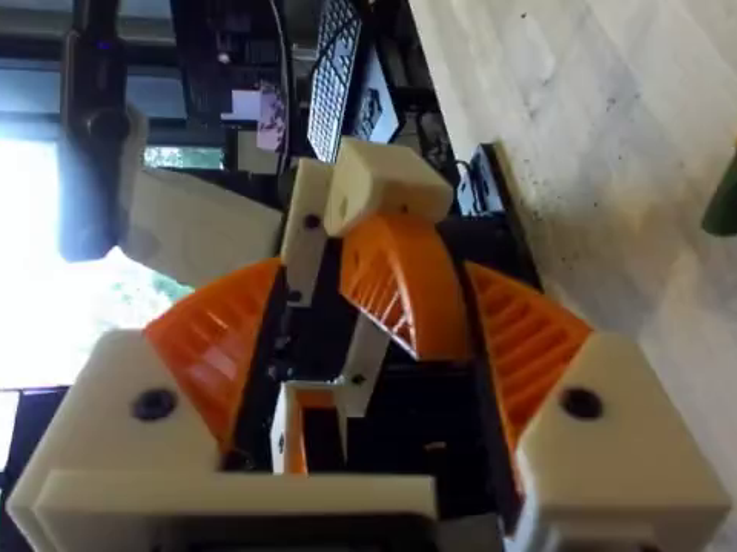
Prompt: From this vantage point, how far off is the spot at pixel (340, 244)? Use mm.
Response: About 253 millimetres.

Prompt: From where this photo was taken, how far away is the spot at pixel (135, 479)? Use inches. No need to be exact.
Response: The depth is 4 inches.

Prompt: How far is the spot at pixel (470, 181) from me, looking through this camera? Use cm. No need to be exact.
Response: About 52 centimetres from the camera.

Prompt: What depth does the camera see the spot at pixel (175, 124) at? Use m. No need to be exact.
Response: I'd say 3.10 metres.

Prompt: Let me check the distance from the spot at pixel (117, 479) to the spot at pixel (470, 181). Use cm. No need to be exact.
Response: Straight line: 46 centimetres.

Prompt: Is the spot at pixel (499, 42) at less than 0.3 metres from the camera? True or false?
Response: false

